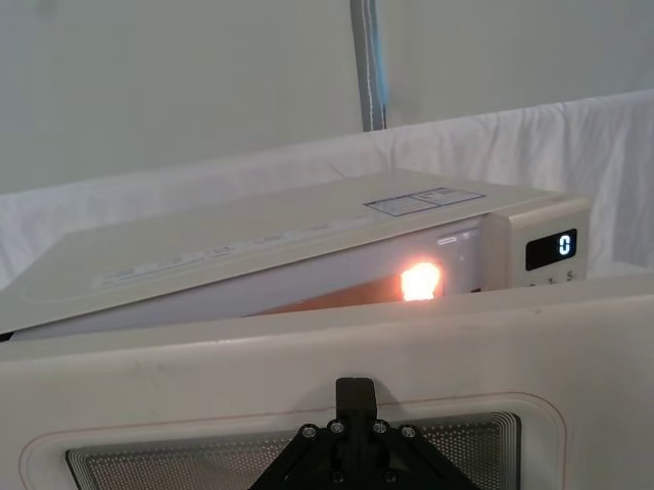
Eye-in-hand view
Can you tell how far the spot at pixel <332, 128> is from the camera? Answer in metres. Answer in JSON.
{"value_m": 0.84}

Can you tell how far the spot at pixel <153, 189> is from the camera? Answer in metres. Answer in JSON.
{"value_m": 0.52}

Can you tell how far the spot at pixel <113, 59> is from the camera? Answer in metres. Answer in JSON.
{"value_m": 0.69}

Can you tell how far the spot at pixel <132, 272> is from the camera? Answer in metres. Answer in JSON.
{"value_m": 0.28}

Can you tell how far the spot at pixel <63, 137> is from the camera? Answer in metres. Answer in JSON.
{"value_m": 0.70}

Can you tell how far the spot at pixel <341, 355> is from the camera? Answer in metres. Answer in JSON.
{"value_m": 0.17}

